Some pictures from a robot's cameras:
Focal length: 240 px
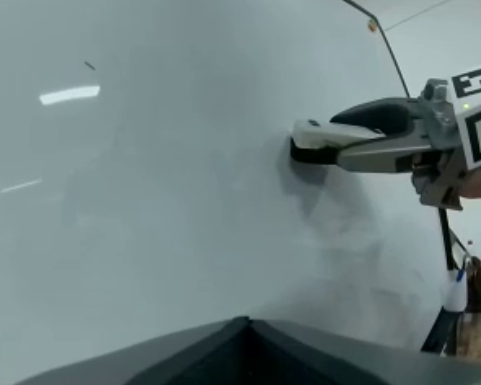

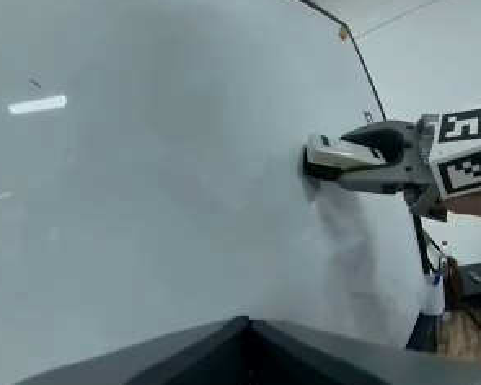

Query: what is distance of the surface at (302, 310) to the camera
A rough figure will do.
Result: 0.28 m
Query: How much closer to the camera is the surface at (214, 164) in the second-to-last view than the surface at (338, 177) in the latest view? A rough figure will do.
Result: 0.08 m
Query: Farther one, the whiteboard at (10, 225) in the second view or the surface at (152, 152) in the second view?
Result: the surface at (152, 152) in the second view
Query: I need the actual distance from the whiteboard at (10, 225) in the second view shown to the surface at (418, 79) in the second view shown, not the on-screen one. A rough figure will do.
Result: 2.03 m
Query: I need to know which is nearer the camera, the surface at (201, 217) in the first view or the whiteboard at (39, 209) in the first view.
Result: the whiteboard at (39, 209) in the first view
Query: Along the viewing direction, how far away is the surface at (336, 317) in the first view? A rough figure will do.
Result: 0.30 m
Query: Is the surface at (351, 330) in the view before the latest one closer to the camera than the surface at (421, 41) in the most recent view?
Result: yep
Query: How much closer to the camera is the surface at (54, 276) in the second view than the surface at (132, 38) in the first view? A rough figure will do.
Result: 0.07 m
